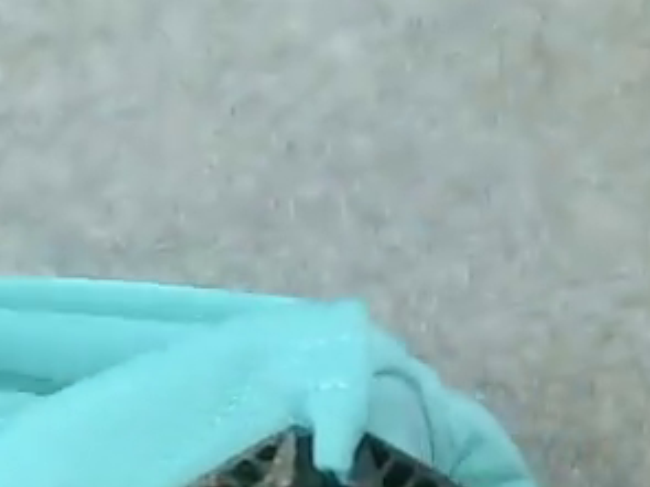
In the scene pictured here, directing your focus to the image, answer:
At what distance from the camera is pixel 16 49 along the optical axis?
0.336 meters

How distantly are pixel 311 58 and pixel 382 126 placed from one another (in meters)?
0.034

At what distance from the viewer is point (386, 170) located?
33.8 cm

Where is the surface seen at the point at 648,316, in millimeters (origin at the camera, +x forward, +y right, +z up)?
(334, 110, -25)

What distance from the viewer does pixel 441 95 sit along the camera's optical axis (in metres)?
0.350

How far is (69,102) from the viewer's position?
0.333m

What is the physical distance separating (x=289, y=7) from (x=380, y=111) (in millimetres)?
48

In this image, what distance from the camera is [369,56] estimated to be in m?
0.351

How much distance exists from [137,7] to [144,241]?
82mm

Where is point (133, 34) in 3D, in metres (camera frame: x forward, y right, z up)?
(0.343, -0.063, 0.069)

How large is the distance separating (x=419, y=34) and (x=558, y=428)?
145 millimetres

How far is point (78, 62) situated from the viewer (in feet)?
1.108

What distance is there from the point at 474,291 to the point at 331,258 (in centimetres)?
4.9

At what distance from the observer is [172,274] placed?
1.044ft

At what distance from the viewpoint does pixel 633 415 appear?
322 mm

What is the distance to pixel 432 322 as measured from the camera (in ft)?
1.061

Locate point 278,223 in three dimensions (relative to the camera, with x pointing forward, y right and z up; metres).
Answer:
(0.328, -0.015, 0.006)

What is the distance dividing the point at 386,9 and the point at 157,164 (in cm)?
9.8
